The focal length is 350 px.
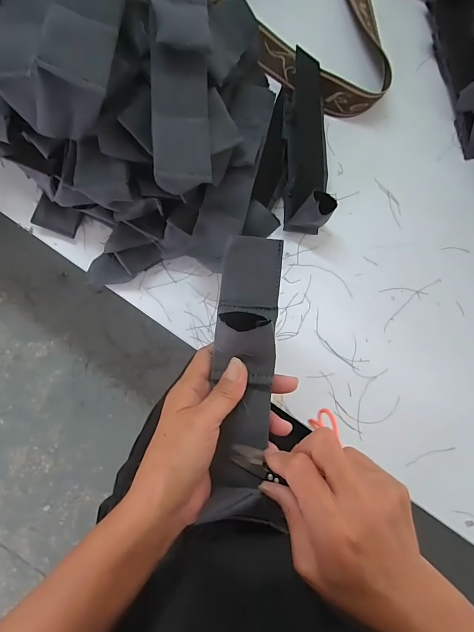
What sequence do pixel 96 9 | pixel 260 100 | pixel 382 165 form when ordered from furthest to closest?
pixel 382 165, pixel 260 100, pixel 96 9

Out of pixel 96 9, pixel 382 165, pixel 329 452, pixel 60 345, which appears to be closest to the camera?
pixel 329 452

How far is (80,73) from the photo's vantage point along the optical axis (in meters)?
0.25

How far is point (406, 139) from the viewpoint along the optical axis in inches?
16.99

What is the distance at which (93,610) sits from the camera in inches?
8.28

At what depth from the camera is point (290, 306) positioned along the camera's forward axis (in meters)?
0.40

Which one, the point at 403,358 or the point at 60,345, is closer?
the point at 403,358

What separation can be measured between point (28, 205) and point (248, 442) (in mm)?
343

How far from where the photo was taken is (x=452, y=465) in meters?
0.39

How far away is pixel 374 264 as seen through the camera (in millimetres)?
406

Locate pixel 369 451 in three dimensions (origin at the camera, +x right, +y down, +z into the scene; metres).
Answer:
(0.143, 0.147, 0.384)

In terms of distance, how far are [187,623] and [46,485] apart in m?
1.16

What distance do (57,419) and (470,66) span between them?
1271 millimetres

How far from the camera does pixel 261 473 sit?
0.818ft

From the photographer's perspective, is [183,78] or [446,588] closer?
[446,588]

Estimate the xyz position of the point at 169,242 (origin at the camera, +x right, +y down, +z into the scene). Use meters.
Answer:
(-0.070, -0.077, 0.369)

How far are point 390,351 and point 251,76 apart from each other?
1.144 feet

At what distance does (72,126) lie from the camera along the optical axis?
0.27 m

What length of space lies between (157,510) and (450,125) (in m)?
0.52

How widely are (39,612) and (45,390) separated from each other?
1.04 m

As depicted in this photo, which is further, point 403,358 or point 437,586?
point 403,358

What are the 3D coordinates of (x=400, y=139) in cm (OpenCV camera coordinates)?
(19.9, -21.5, 43.2)

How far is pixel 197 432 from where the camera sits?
217mm
